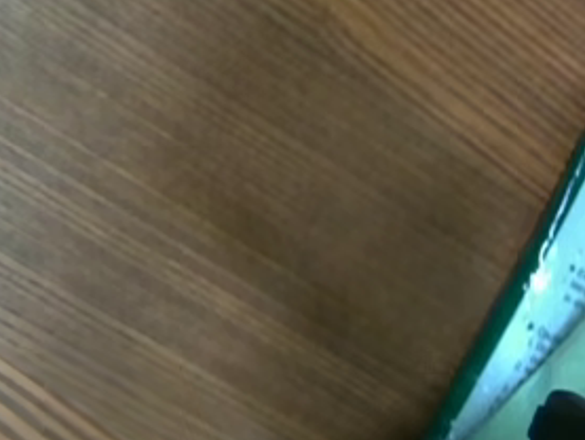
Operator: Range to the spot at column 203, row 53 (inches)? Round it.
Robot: 7in from the camera.
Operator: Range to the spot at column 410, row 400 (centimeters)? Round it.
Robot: 20cm or so.
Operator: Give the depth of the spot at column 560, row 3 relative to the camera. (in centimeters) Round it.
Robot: 19cm, roughly.
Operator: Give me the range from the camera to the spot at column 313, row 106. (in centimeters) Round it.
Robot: 18cm from the camera.
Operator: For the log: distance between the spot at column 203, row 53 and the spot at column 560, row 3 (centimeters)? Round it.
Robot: They're about 10cm apart.
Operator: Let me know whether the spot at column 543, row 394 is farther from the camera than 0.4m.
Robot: nope
